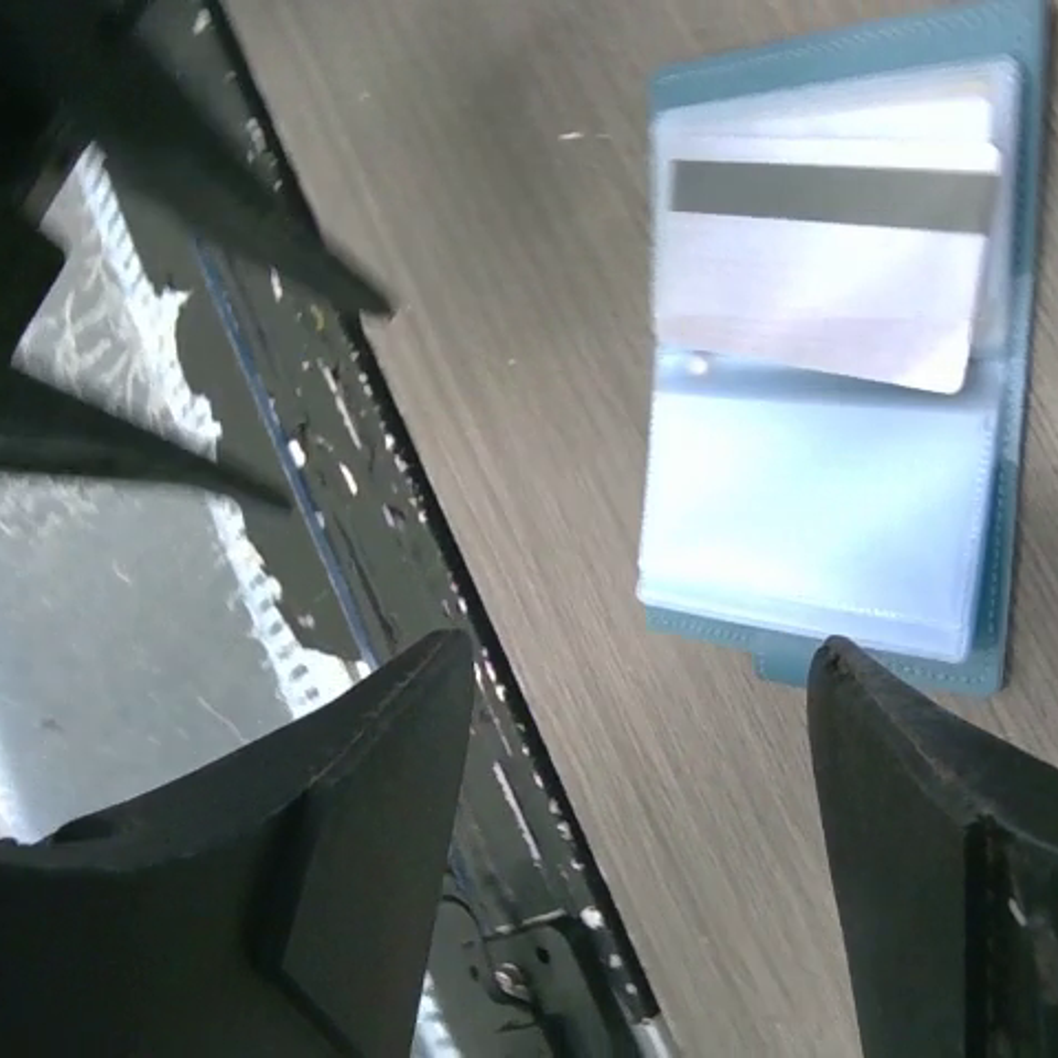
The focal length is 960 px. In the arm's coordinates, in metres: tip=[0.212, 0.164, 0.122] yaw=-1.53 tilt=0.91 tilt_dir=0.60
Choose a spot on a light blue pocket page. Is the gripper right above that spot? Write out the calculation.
Light blue pocket page: at (829, 483)
Spot straight below the gripper: (874, 567)
Offset right in the picture ≈ -0.012 m
Offset up in the picture ≈ 0.020 m
Picture right, in the arm's axes = (cos(yaw), sin(yaw)) = (cos(-1.53), sin(-1.53)) = (0.041, -0.999)
Picture up, in the arm's axes = (-sin(yaw), cos(yaw)) = (0.999, 0.041)
Move = offset right × picture right + offset up × picture up = -0.012 × (0.041, -0.999) + 0.020 × (0.999, 0.041) = (0.019, 0.013) m
Target = tip + move = (0.212, 0.164) + (0.019, 0.013) = (0.231, 0.177) m
Distance to move = √(0.019² + 0.013²) = 0.023 m
Lined up (within 0.02 m)? 0.023 ≥ 0.02, so no
